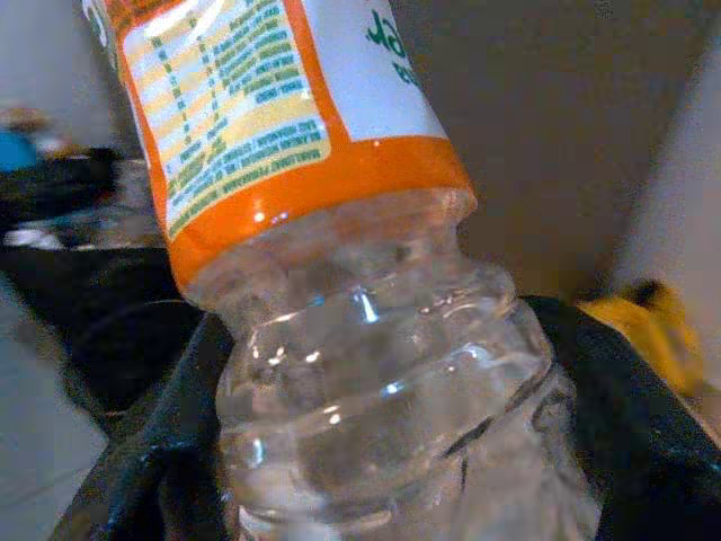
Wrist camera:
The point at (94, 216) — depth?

98.6 cm.

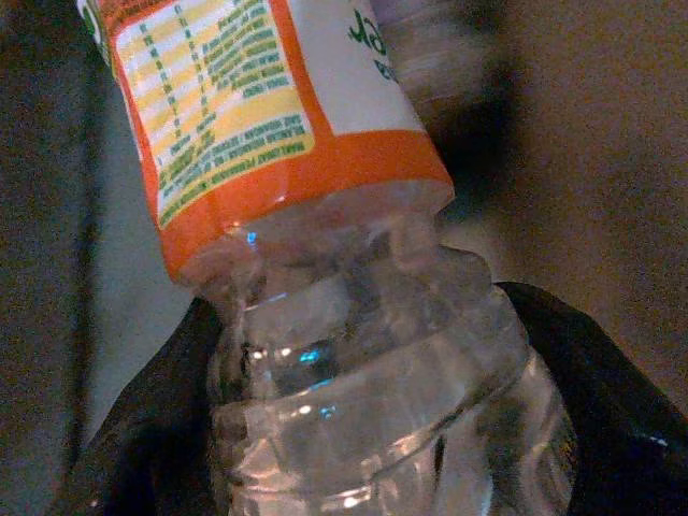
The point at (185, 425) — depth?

6.4 cm.

